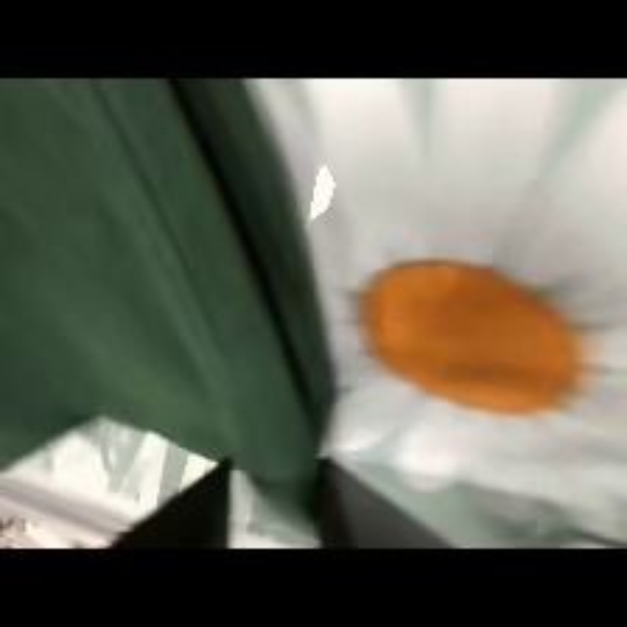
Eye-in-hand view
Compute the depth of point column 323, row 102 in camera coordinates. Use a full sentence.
Point column 323, row 102 has a depth from the camera of 8.5 centimeters.
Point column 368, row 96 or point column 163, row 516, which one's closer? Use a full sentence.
Of point column 163, row 516 and point column 368, row 96, the lower depth value goes to point column 368, row 96.
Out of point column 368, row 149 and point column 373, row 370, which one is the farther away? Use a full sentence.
Of the two, point column 368, row 149 and point column 373, row 370, the farther is point column 373, row 370.
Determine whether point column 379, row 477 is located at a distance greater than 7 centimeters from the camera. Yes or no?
Yes
